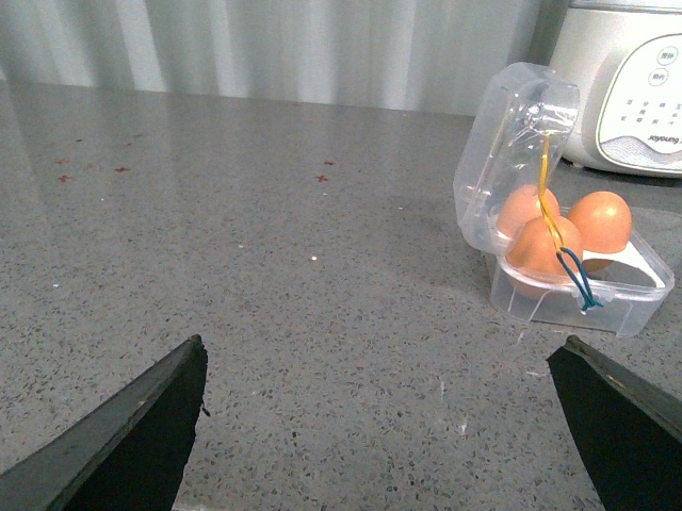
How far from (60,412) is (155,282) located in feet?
0.34

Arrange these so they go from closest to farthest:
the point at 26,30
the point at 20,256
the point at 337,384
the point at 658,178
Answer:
the point at 337,384
the point at 20,256
the point at 658,178
the point at 26,30

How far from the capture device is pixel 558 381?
9.8cm

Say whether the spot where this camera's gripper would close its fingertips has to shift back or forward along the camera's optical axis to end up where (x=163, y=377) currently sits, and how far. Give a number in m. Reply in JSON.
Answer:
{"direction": "back", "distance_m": 0.020}

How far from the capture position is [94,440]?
6.6cm

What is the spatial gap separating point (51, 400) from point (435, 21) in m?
0.71

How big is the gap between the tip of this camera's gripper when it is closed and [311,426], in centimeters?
11.1

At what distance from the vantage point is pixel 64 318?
0.25 meters

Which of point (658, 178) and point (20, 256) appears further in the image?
point (658, 178)

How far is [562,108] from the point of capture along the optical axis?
8.64 inches

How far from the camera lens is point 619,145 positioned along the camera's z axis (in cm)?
46.3

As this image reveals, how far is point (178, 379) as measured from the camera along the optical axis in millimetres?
84

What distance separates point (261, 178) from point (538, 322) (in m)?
0.30

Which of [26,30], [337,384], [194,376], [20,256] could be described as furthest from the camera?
[26,30]

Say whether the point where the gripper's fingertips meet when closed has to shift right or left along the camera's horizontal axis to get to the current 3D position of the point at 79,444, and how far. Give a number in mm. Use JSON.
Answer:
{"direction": "left", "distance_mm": 49}

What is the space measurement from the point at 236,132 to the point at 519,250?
0.44m

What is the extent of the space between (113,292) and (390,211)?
0.23m

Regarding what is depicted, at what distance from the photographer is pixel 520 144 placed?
23.2cm

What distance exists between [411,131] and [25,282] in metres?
0.52

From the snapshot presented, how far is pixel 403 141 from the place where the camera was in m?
0.58

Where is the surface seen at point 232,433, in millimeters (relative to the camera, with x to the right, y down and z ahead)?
(-49, 78, 191)

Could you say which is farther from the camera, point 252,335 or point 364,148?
point 364,148

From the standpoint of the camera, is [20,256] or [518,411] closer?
[518,411]

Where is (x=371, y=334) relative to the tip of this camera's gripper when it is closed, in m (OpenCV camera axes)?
(0.009, 0.022, 0.148)

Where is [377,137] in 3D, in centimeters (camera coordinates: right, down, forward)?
(5.2, -17.2, 58.9)

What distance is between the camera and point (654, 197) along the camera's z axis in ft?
1.50

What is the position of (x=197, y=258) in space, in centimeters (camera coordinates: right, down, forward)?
(-10.4, -0.3, 30.9)
